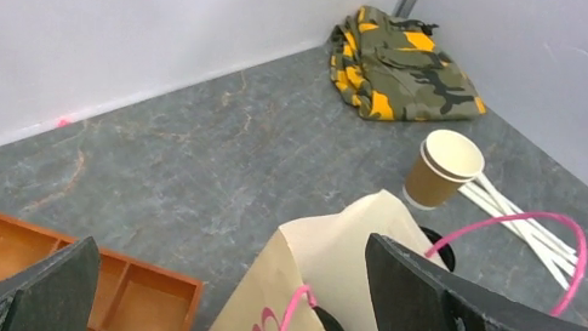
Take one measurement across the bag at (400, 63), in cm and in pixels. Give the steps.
Real size ≈ 25.0 cm
Edges: (331, 63), (455, 63)
Size in pixels = 455 - 331 = 124 px
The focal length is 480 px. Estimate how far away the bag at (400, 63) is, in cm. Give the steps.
Depth = focal length × real size / size in pixels = 480 × 25.0 / 124 = 96.8 cm
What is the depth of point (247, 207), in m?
0.684
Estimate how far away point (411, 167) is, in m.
0.804
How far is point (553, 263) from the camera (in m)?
0.726
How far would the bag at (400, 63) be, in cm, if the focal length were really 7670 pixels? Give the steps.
Depth = focal length × real size / size in pixels = 7670 × 25.0 / 124 = 1546.4 cm
